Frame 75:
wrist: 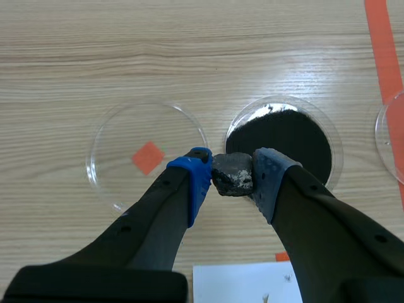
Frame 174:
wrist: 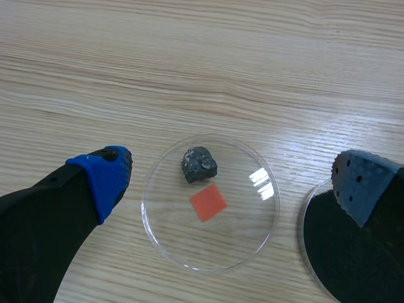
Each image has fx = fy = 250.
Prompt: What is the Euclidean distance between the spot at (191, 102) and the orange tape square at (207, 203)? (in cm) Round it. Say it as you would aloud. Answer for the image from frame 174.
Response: Eight centimetres

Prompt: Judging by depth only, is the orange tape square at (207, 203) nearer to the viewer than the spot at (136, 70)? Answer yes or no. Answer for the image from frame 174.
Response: Yes

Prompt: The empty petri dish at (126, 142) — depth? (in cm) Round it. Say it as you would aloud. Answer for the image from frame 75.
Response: Nineteen centimetres

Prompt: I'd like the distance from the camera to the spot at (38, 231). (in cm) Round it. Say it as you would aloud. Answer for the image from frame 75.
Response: Eighteen centimetres

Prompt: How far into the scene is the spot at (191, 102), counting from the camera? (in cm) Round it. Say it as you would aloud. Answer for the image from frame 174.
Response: Twenty centimetres

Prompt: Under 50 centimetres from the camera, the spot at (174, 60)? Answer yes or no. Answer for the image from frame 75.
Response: Yes

